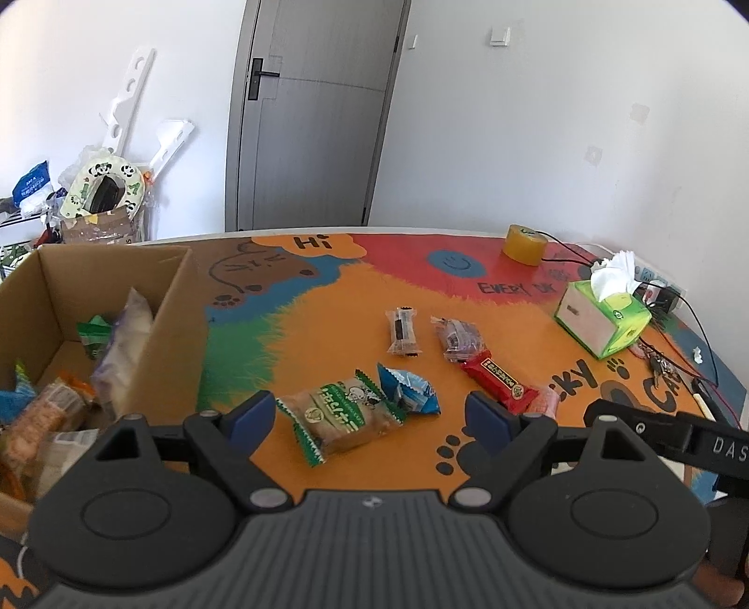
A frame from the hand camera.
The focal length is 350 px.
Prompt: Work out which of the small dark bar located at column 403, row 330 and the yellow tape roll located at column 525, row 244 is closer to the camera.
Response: The small dark bar

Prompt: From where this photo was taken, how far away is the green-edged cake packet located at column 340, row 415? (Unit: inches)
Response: 9.1 in

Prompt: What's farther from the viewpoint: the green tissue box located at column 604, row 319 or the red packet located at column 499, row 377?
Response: The green tissue box

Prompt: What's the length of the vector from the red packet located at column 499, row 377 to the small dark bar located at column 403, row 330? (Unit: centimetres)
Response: 9.9 cm

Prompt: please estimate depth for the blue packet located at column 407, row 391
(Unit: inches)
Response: 9.6 in

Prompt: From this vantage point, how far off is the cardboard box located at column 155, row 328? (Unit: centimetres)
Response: 15.3 cm

